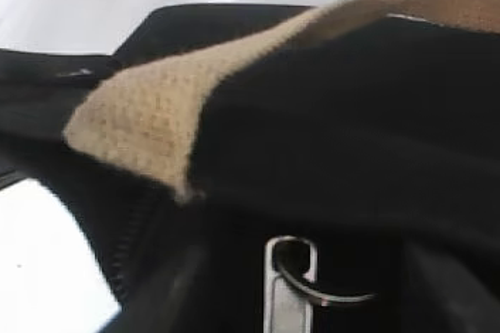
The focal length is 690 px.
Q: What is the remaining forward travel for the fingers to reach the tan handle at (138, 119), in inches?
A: 0.4 in
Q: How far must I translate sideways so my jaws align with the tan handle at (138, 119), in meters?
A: 0.028 m left
